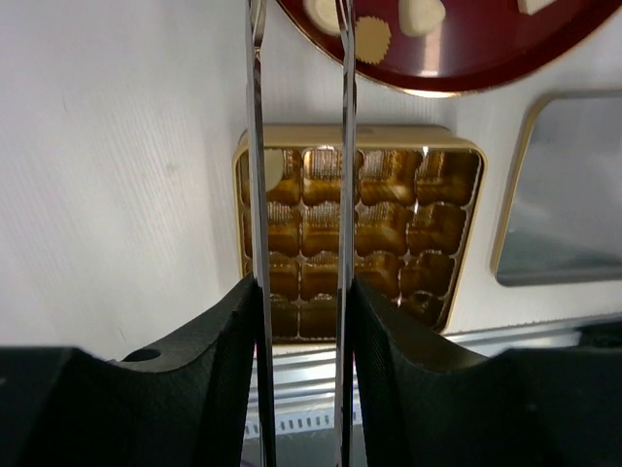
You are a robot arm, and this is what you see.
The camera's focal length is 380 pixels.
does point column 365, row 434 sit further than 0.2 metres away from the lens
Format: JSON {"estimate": false}
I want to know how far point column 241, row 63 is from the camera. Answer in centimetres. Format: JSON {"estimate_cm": 27.9}
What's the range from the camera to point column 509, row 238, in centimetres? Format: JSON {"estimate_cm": 37.0}
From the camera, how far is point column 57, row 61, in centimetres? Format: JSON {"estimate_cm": 26.8}
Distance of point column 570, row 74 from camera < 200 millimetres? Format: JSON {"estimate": false}
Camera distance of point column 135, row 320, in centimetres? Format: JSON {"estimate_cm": 37.9}
